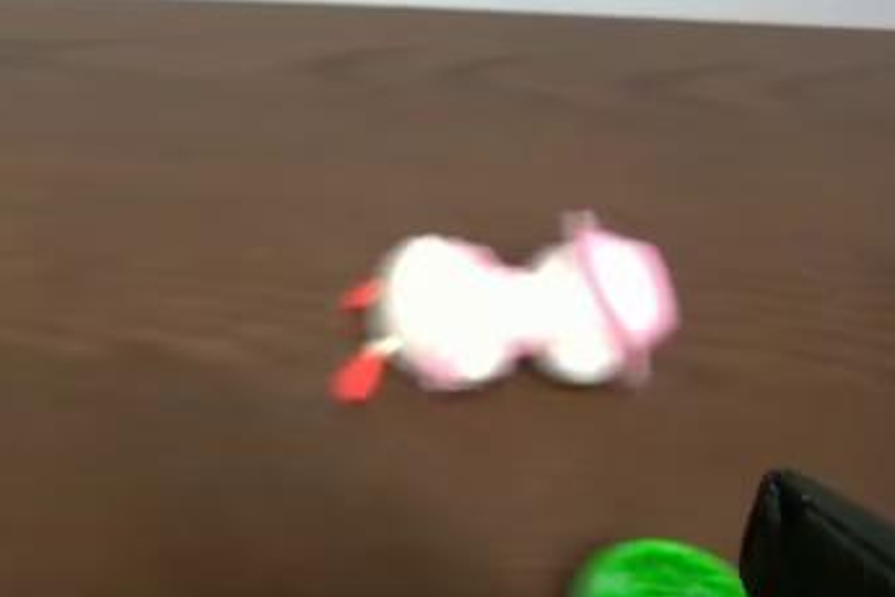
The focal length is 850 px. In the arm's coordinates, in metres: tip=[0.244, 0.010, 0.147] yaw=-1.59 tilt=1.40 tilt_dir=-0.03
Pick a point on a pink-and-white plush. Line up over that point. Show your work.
Pink-and-white plush: pixel (465, 315)
Where the gripper would land: below the picture
Error right in the picture ~ 0.053 m
Error up in the picture ~ 0.166 m
Picture right, in the arm's axes = (cos(yaw), sin(yaw)) = (cos(-1.59), sin(-1.59)) = (-0.019, -1.000)
Picture up, in the arm's axes = (-sin(yaw), cos(yaw)) = (1.000, -0.019)
Move = error right * picture right + error up * picture up = 0.053 * (-0.019, -1.000) + 0.166 * (1.000, -0.019) = (0.165, -0.056) m
New position = tip + move = (0.244, 0.010) + (0.165, -0.056) = (0.409, -0.046) m
Distance to move = sqrt(0.165**2 + (-0.056)**2) = 0.174 m
Already lined up (within 0.02 m)? 0.174 >= 0.02, so no
